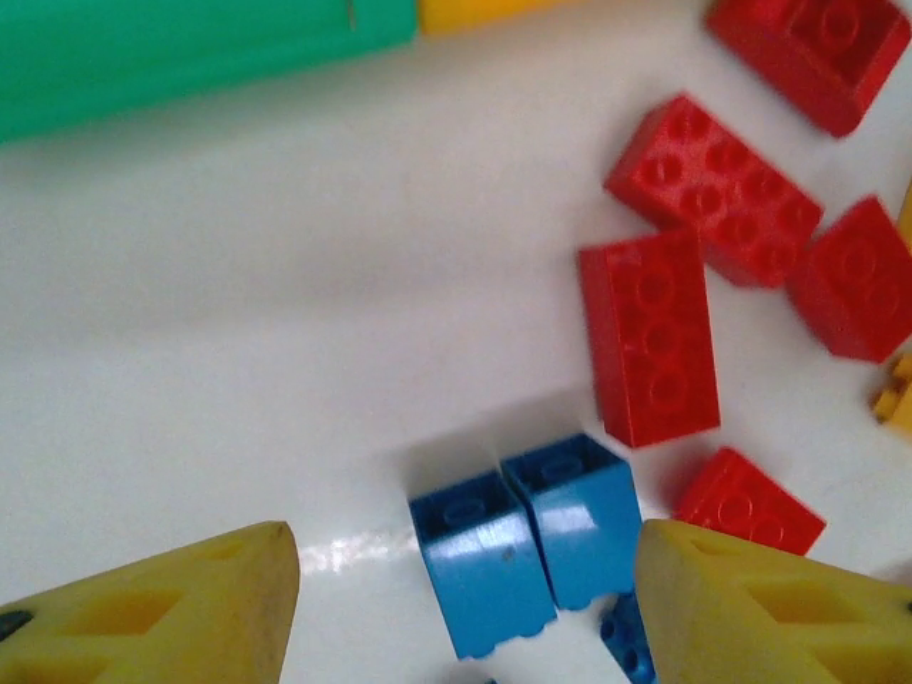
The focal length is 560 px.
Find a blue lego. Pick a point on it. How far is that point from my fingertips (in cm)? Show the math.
Where the fingertips would meet: at (466, 549), depth ≈ 9.4 cm
Blue lego: at (473, 527), depth ≈ 15.6 cm
Ahead = object depth - fingertip depth = 15.6 - 9.4 = 6.2 cm
Right of the fingertips ≈ 0.3 cm
Down from the fingertips ≈ 1.7 cm
Straight-line distance = √(ahead² + right² + down²) = √(6.2² + 0.3² + 1.7²) = 6.4 cm
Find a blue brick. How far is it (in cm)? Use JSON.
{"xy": [622, 626], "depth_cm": 19.2}
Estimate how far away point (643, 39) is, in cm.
18.1
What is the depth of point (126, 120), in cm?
15.5
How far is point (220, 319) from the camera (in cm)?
16.6
